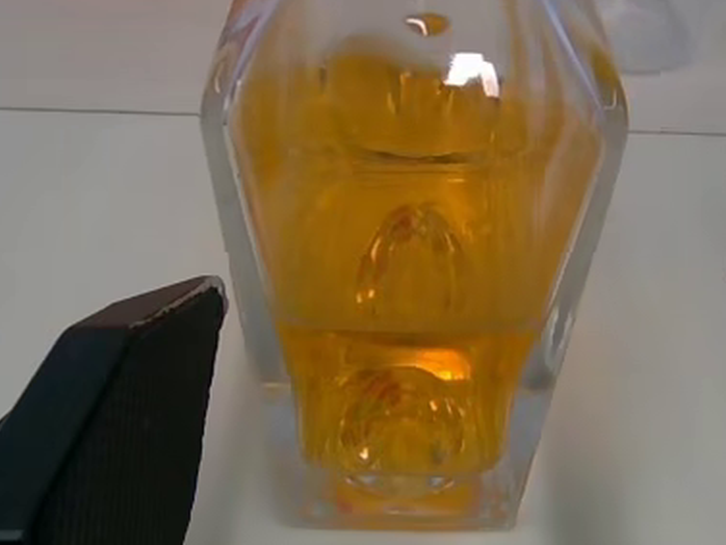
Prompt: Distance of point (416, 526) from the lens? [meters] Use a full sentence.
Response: Point (416, 526) is at a depth of 0.169 meters.

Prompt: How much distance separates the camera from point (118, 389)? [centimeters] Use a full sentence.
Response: From the lens, point (118, 389) is about 7.1 centimeters away.

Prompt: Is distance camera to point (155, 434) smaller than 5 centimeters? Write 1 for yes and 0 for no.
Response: 0

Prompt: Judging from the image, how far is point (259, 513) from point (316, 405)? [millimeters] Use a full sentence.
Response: The straight-line distance between point (259, 513) and point (316, 405) is 39 millimeters.

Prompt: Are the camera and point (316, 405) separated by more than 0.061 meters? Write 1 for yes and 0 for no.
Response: 1

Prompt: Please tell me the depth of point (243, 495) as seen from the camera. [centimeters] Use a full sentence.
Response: Point (243, 495) has a depth from the camera of 17.5 centimeters.

